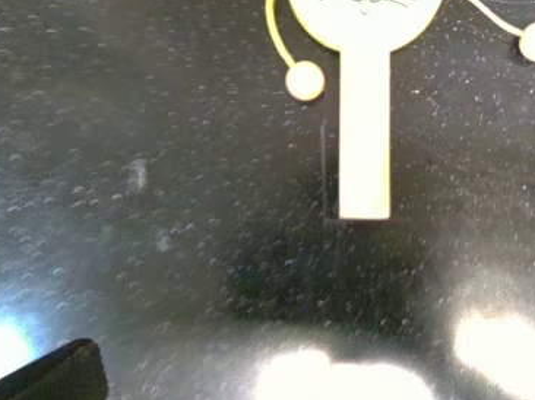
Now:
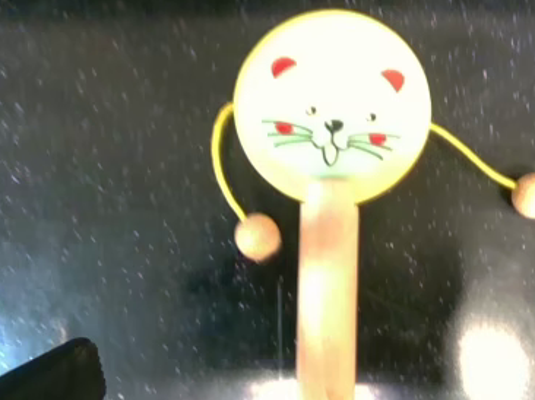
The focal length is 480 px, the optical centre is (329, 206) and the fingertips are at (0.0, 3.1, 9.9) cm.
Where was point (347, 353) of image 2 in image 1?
[381, 167]
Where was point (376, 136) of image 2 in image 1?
out of view
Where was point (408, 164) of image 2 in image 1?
[431, 13]
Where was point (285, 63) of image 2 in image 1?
out of view
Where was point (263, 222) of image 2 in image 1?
[309, 66]
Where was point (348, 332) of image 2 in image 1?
[384, 150]
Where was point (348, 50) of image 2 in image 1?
out of view
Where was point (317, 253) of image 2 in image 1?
[356, 89]
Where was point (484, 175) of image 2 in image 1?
[495, 28]
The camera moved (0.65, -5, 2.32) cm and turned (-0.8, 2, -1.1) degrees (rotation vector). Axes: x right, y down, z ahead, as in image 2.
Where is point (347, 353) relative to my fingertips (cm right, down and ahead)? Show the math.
Same point in image 1: (381, 167)
Lens distortion: small
With the camera's turn undone = (381, 167) rotated by (0.8, -2, 1.1) degrees = (365, 161)
Disparity in y = 161 - 353 = -192 px
Pixels from centre = 161 - 206 = -45 px
Depth = (focal length * move down - pixels from centre * move ahead) / disparity = (480 * (-5) - (-45) * 2.32) / (-192) = (-2400 - (-104.4)) / (-192) = -2295.6 / (-192) = 12.0 cm
Right of the camera = (x - centre x) * depth / focal length = (347 - 329) * 12.0 / 480 = 0.5 cm
Down from the camera = (y - centre y) * depth / focal length = (353 - 206) * 12.0 / 480 = 3.7 cm
Offset = (right, down, depth) - fingertips = (0.5, 3.7, 12.0) - (0.0, 3.1, 9.9) = (0.5, 0.6, 2.1) cm
Between the fingers? no
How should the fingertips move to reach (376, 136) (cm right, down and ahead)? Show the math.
Same point in image 1: out of view, so can't triangulate
Estimated depth ≈ 12.2 cm
Right of the camera = (x - centre x) * depth / focal length = (376 - 329) * 12.2 / 480 = 1.2 cm
Down from the camera = (y - centre y) * depth / focal length = (136 - 206) * 12.2 / 480 = -1.8 cm
Offset = (right, down, depth) - fingertips = (1.2, -1.8, 12.2) - (0.0, 3.1, 9.9) = (1.2, -4.9, 2.3) cm
Between the fingers? no
